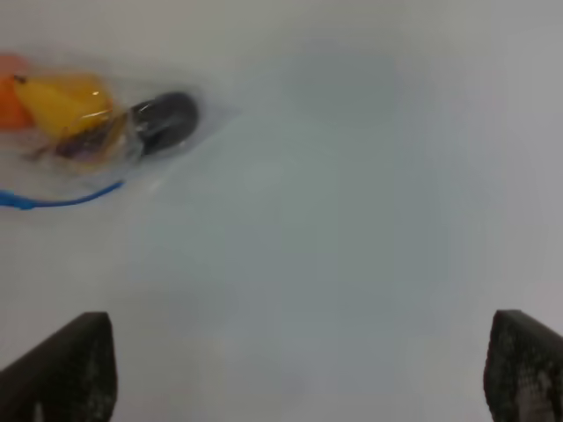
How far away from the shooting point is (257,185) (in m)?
0.484

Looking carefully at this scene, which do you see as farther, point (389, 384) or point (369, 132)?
point (369, 132)

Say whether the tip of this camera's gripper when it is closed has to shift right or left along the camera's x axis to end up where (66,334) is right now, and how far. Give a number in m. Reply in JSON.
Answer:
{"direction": "left", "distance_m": 0.046}

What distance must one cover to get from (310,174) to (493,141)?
156 millimetres

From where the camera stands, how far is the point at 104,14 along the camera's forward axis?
60.4 cm

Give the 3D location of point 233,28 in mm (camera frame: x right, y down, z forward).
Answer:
(-48, -194, 557)

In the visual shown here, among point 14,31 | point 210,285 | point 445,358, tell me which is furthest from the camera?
point 14,31

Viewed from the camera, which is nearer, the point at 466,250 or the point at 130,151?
the point at 466,250

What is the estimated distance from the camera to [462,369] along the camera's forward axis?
39.0cm

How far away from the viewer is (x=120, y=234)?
1.635 ft

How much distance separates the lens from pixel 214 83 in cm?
53.7

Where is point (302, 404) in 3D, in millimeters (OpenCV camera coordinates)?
(17, 145, 406)

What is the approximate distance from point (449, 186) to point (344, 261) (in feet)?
0.354

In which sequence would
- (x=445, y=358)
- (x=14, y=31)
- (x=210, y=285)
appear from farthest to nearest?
(x=14, y=31) → (x=210, y=285) → (x=445, y=358)

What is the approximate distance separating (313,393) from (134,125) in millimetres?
278

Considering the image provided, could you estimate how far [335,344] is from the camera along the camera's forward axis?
417 mm

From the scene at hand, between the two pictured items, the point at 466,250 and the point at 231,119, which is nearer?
the point at 466,250

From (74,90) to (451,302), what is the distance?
36.8 cm

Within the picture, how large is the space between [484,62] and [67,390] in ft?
1.552

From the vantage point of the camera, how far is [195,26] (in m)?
0.570

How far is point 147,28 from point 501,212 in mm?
411

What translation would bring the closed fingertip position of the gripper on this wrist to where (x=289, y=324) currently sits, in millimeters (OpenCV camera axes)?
(4, 59, 310)

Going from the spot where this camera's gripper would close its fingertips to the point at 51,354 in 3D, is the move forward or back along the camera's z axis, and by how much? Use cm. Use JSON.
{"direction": "back", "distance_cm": 2.4}

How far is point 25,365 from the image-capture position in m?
0.093

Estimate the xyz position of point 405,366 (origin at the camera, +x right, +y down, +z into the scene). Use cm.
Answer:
(9.4, 11.4, 39.9)

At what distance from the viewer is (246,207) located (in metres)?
0.478

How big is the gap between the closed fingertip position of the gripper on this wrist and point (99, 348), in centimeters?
4.3
